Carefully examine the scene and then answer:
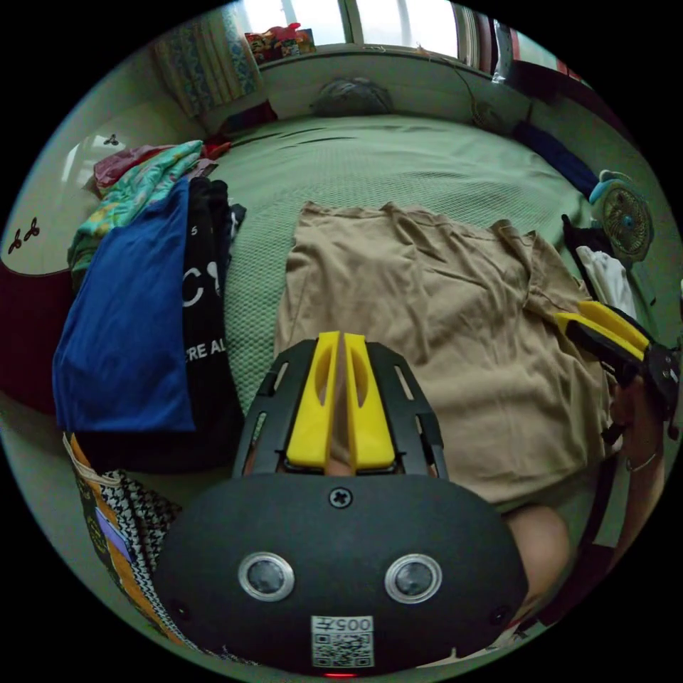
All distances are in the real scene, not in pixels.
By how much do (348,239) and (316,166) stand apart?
0.929 feet

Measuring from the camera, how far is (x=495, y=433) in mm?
153

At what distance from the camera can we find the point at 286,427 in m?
0.07

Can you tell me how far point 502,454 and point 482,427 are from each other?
4.2 cm

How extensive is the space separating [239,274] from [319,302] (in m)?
0.12

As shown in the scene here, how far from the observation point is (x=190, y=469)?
0.460 ft

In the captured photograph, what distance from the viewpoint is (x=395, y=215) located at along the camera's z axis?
22.1 cm

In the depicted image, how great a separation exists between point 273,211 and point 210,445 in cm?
33.3

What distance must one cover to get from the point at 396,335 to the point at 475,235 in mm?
203

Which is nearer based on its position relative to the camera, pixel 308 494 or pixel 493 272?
pixel 308 494

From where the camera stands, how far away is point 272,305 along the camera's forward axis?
0.693 ft

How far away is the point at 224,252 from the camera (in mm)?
204

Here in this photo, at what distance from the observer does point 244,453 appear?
62 millimetres

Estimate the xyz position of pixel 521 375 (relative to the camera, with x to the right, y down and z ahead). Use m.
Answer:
(0.193, 0.032, 0.165)

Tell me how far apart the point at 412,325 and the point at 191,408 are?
0.743 ft

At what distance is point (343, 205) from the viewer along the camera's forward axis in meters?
0.26

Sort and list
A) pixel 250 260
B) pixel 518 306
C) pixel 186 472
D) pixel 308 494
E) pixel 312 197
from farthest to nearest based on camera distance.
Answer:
pixel 312 197, pixel 250 260, pixel 518 306, pixel 186 472, pixel 308 494

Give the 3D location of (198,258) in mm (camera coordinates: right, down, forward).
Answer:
(-146, -87, 156)

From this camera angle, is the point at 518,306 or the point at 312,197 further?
the point at 312,197

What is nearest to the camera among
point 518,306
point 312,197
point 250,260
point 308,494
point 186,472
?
point 308,494

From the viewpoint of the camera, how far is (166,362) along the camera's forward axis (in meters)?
0.14

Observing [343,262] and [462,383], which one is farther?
[343,262]

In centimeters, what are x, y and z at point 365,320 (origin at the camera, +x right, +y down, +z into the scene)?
(2.0, -2.5, 19.9)
